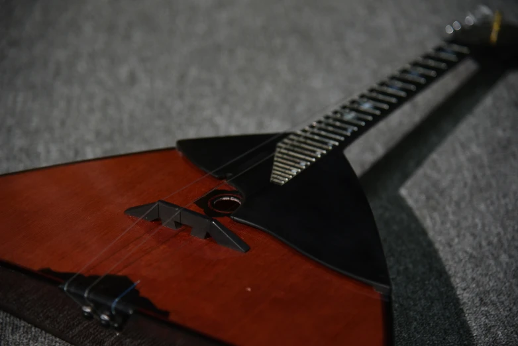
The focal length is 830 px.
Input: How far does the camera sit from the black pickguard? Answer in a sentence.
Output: It's roughly 28.0 in from the lens.
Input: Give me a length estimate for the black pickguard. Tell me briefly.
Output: Probably 8.3 in.
